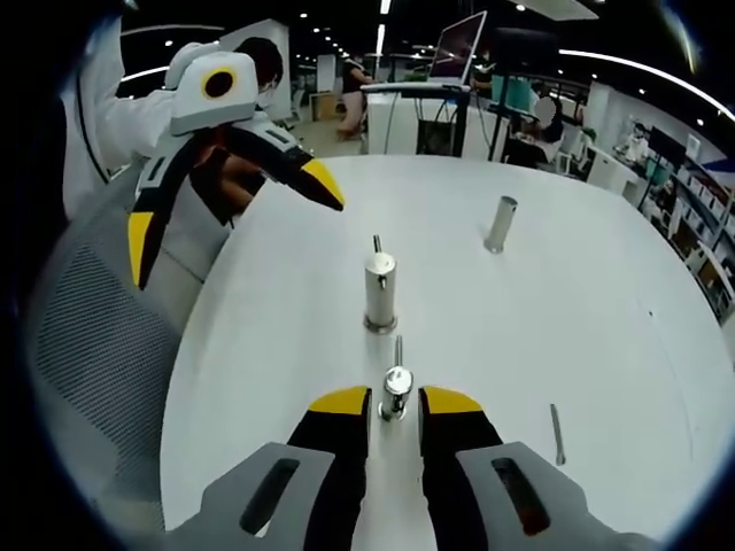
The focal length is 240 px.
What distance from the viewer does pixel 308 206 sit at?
1.077 ft

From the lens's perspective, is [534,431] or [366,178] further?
[366,178]

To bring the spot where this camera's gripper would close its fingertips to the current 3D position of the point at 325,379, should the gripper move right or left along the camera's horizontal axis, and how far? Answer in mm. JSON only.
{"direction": "left", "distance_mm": 44}

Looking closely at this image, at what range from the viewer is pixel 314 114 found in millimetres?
3982

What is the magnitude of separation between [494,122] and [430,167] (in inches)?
66.81

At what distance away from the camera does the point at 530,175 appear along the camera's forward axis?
1.577 ft

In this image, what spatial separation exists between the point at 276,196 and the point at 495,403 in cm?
39.7

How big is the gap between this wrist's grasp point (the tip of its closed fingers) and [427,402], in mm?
37

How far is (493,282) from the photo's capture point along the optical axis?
0.227 meters

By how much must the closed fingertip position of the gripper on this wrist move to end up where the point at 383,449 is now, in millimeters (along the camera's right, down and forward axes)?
(-4, 44, 1)

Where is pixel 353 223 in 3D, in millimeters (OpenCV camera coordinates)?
(-36, -71, 294)

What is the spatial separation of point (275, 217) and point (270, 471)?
322mm

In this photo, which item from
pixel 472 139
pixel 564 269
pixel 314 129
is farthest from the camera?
pixel 314 129

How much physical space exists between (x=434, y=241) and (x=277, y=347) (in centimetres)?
19.7

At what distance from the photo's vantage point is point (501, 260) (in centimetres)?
25.3

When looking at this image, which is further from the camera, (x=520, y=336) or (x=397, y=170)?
(x=397, y=170)

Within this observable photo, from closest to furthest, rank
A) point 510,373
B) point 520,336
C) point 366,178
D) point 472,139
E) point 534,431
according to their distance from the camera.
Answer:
point 534,431, point 510,373, point 520,336, point 366,178, point 472,139

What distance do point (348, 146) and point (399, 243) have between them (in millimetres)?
3259

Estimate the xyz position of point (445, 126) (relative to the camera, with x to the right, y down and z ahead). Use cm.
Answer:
(51.3, -126.7, 167.2)

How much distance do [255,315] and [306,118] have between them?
207.54 inches

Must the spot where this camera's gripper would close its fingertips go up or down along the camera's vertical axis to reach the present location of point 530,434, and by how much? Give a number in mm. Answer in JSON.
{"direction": "down", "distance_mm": 48}

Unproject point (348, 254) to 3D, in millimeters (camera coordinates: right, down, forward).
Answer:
(-35, -28, 253)

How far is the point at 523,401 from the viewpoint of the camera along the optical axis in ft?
0.471

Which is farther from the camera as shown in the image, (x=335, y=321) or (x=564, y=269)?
(x=564, y=269)

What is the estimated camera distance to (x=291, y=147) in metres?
0.170

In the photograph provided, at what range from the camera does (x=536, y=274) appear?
9.32 inches

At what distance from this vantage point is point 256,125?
0.160 metres
